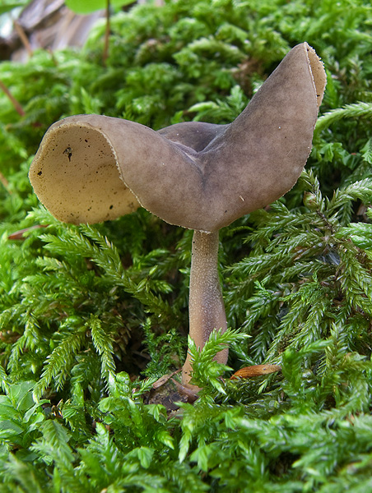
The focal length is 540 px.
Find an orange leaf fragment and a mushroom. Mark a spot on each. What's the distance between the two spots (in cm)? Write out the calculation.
Orange leaf fragment: at (255, 370), depth: about 7.6 cm
Mushroom: at (188, 173), depth: about 6.6 cm
Gap across the image: about 2.8 cm
Depth gap = 7.6 - 6.6 = 1.0 cm
Straight-line distance = sqrt(gap across the image^2 + depth gap^2) = sqrt(2.8^2 + 1.0^2) = 3.0 cm
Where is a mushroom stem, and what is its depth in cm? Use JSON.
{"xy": [205, 297], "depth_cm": 8.0}
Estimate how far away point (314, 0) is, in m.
0.11
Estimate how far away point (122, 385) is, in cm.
7.5
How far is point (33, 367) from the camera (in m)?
0.08
